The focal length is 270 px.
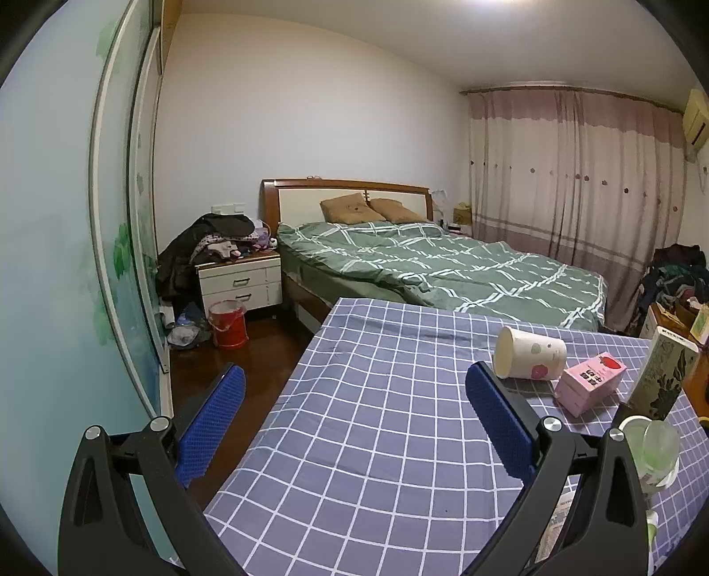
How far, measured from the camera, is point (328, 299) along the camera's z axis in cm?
145.0

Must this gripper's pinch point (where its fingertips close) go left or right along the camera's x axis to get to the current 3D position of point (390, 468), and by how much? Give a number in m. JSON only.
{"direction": "right", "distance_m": 0.031}

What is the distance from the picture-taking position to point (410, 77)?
2360 millimetres

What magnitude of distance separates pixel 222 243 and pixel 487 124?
3339mm

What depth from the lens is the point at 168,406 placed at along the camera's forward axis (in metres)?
0.999

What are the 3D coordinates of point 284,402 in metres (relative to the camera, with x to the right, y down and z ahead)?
(-0.072, 0.118, 0.269)

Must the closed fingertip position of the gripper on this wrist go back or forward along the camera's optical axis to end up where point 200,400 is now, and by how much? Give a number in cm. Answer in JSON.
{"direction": "back", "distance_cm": 5.2}

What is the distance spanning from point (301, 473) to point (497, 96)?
12.907 feet

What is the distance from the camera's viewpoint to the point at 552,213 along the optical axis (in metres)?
2.316

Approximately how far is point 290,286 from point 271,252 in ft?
0.987

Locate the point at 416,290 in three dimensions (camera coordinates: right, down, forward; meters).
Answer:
(0.263, -0.008, 1.085)

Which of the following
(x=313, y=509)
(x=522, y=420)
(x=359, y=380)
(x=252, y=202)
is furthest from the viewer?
(x=252, y=202)

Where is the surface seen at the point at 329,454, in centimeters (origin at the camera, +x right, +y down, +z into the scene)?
(-1.8, 13.5, 19.7)

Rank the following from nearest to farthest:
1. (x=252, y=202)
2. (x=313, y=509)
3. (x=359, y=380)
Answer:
1. (x=313, y=509)
2. (x=359, y=380)
3. (x=252, y=202)

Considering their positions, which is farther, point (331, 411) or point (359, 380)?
point (359, 380)

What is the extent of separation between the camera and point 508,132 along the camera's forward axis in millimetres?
2481

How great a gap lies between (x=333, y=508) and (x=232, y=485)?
3.16 inches

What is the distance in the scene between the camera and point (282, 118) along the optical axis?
188.6 cm

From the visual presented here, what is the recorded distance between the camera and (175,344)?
148.9 centimetres

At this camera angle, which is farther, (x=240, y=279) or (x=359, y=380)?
(x=240, y=279)

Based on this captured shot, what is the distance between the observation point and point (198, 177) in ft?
5.576

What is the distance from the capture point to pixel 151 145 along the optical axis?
1.340 meters

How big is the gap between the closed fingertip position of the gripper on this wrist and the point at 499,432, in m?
0.077

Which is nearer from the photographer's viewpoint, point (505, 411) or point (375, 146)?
point (505, 411)

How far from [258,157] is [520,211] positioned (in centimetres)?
281.5

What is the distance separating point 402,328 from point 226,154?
6.720 feet

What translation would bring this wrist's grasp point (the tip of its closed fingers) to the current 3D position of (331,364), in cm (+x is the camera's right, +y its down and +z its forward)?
(-2.4, 5.2, 19.1)
